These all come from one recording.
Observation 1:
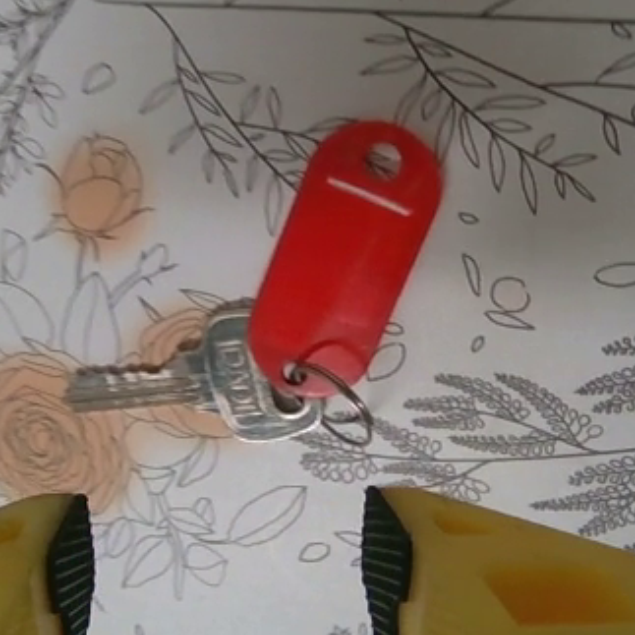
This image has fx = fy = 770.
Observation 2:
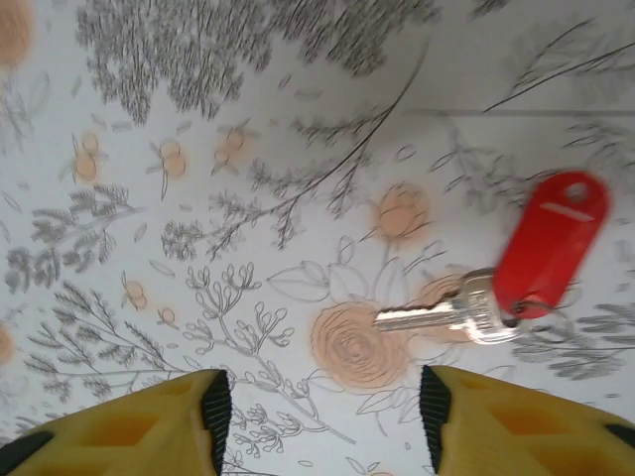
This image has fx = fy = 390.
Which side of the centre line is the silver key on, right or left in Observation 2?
Right
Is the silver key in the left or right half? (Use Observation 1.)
Left
